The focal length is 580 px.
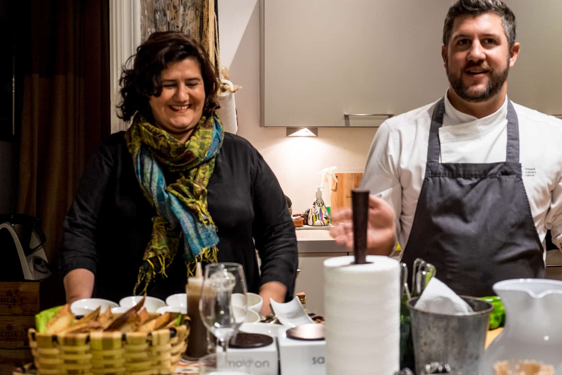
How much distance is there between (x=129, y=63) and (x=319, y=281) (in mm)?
1376

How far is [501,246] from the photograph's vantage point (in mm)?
1593

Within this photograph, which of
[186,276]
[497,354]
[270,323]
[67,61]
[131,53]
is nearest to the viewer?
[497,354]

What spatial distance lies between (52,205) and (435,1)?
2.18 metres

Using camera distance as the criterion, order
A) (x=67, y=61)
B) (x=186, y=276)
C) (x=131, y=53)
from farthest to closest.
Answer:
(x=67, y=61), (x=131, y=53), (x=186, y=276)

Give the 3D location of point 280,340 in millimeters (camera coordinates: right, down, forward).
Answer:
(-1, 257, 978)

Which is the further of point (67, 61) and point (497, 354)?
point (67, 61)

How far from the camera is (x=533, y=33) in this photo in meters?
3.03

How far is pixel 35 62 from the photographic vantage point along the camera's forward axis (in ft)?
9.58

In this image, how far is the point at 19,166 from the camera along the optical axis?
9.64 ft

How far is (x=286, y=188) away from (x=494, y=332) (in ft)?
7.31

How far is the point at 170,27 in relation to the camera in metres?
2.09

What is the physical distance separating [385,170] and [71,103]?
5.95 feet

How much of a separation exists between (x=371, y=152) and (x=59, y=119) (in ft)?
5.82

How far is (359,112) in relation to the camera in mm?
2975

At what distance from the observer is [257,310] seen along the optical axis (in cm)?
118

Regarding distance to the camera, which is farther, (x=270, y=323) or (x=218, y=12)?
(x=218, y=12)

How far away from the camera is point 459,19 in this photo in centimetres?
166

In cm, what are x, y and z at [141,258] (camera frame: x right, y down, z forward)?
(-38, 19, 158)

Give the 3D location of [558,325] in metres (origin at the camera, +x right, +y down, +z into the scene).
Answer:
(0.37, 0.19, 0.79)

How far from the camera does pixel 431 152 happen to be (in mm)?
1681

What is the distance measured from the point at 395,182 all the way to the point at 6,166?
220cm

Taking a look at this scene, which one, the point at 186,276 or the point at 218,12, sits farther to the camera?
the point at 218,12
